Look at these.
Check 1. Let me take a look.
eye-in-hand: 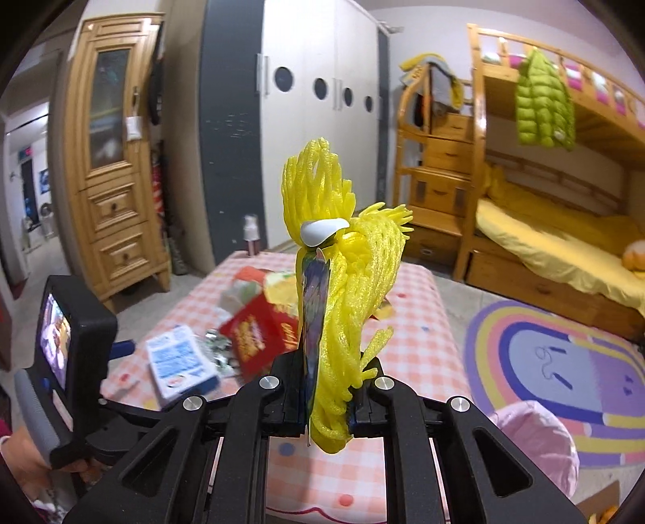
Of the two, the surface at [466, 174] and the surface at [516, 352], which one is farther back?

the surface at [466, 174]

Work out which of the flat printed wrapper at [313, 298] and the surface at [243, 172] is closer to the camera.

the flat printed wrapper at [313, 298]

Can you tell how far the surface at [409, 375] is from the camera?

26.2 centimeters

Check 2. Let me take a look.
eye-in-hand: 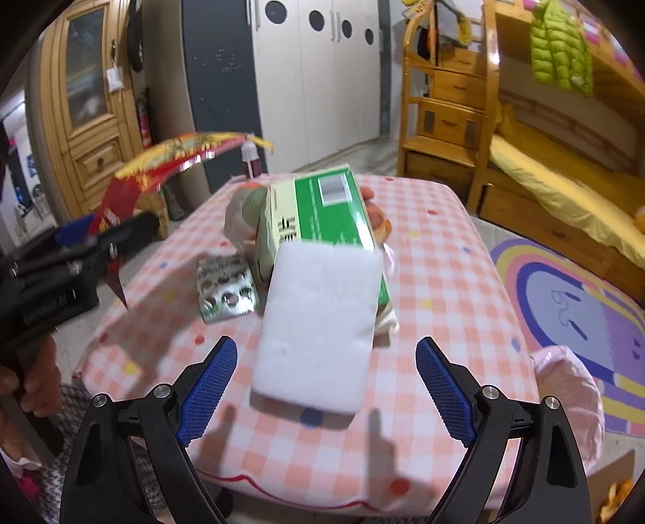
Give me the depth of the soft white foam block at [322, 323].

14.1 centimeters

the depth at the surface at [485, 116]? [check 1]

90.6 centimeters

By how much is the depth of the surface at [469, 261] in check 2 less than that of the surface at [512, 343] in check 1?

56.6 centimeters

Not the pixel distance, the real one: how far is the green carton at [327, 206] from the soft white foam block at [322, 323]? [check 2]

10.6 centimeters

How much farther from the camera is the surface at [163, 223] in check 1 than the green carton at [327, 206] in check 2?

103.3 centimeters

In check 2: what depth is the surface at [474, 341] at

17.5 centimeters

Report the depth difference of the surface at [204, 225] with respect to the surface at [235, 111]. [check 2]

-60.2 centimeters

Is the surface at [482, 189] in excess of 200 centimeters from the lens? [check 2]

no

